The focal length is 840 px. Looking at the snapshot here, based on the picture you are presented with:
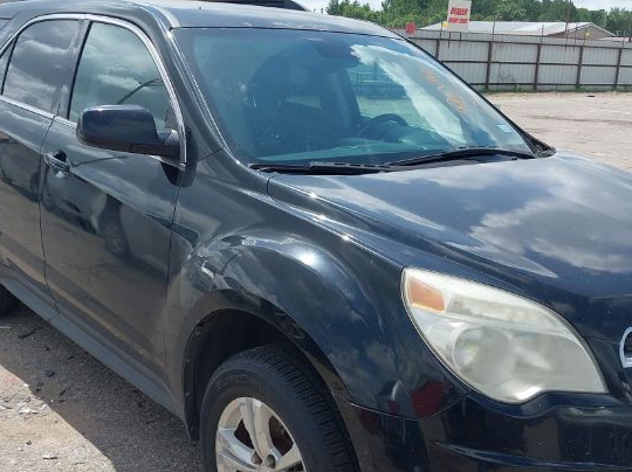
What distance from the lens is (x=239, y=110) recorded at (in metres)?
3.11

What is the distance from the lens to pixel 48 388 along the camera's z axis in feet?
13.8

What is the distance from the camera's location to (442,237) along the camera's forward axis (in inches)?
93.8

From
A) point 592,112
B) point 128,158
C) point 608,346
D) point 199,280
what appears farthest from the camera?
point 592,112

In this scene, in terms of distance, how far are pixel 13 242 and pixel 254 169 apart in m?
1.87

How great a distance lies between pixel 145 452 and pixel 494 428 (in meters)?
1.98

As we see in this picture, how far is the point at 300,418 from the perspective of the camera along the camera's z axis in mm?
2347

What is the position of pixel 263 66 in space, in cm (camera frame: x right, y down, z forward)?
(-21, -67, 337)

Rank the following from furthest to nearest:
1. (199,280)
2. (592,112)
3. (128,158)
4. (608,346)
(592,112) → (128,158) → (199,280) → (608,346)

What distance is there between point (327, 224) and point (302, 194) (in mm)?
189

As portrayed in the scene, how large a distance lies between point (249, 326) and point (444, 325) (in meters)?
0.81

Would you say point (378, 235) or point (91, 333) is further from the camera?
point (91, 333)

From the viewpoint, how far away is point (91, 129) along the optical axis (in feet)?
9.64

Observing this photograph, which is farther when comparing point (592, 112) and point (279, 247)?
point (592, 112)

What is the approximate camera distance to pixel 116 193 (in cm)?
325

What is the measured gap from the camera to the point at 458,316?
7.07ft

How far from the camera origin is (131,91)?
11.3ft

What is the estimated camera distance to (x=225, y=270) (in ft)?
8.60

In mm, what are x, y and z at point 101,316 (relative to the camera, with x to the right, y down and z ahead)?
(-881, 330, 3450)

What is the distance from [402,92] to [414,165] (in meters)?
0.72

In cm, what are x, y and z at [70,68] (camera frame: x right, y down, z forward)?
(-112, -77, 392)

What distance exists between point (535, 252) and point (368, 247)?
0.48 metres

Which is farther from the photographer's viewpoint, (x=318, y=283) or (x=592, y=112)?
(x=592, y=112)
